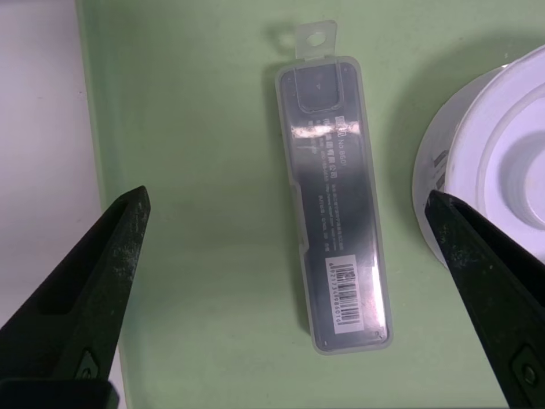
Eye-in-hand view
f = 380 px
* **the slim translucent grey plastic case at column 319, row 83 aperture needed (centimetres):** 3.3
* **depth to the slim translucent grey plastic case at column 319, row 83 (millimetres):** 154
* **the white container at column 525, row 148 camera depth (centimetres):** 14.7
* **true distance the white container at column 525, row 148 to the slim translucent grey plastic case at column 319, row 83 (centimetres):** 8.6
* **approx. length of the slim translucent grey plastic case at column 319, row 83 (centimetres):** 14.5
